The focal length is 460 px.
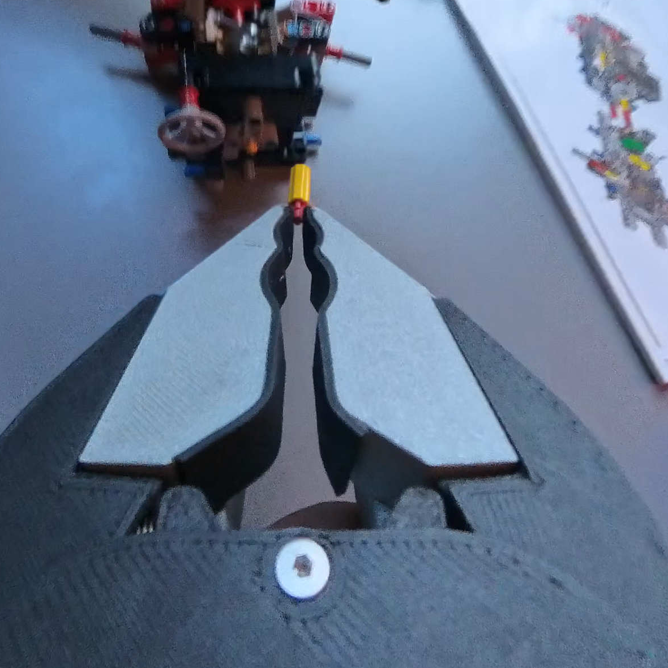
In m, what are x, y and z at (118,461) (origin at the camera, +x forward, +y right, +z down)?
(0.066, -0.031, 0.017)

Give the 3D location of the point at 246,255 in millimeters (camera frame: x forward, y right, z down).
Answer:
(106, -21, -19)

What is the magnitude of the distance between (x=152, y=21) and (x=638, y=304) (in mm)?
260

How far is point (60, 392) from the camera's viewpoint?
7.4 cm

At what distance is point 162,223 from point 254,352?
128 mm

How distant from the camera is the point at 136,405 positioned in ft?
0.24

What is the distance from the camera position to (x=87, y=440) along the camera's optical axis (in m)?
0.07

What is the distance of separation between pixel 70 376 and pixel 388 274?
6.6cm

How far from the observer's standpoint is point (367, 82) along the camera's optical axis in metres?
0.23

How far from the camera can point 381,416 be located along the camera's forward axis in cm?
7.5

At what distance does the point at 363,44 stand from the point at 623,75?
0.525 ft

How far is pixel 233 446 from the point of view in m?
0.07

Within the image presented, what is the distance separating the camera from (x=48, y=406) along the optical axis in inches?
2.82

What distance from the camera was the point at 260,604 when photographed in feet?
0.17

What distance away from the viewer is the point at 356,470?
7.7 centimetres

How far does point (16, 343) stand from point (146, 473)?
0.14 meters

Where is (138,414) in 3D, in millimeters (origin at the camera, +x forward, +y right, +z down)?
(72, -31, 12)
